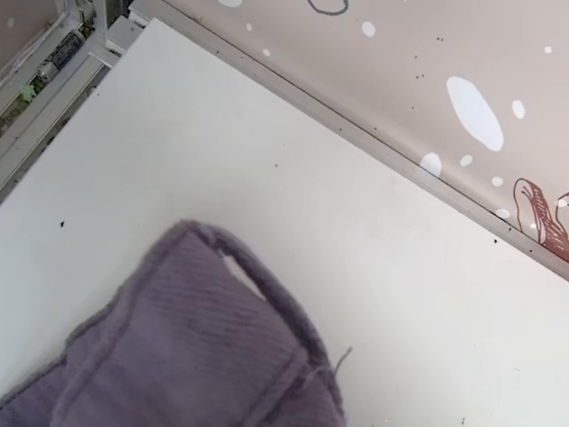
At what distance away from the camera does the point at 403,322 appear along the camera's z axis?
345mm

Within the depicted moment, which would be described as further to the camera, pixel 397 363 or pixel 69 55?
pixel 69 55

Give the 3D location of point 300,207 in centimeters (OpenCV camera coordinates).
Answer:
(1.4, -0.2, 36.5)

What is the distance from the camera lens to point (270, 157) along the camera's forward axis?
37.6cm

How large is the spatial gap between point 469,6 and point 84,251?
26.4 cm

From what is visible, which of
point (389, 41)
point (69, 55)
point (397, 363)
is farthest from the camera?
point (69, 55)

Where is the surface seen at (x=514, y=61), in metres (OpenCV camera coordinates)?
(0.154, -0.093, 0.342)

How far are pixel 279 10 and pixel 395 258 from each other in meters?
0.179

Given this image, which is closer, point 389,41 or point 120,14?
point 389,41

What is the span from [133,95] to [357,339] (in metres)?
0.200

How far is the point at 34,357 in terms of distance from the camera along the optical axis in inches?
11.36

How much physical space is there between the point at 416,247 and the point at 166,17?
237mm

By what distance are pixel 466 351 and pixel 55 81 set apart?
0.330m

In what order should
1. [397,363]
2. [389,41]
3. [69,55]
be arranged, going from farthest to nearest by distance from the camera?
1. [69,55]
2. [389,41]
3. [397,363]

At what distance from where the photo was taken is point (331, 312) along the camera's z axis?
1.106 ft

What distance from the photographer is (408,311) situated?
350mm

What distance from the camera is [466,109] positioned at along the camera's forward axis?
1.256ft

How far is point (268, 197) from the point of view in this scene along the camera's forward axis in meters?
0.362

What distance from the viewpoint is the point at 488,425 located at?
0.326 meters

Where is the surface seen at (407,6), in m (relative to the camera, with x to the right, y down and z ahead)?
(0.083, -0.122, 0.352)

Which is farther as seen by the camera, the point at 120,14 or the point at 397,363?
the point at 120,14

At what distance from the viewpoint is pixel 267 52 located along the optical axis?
0.427 meters

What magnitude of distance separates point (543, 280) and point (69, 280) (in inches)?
12.99
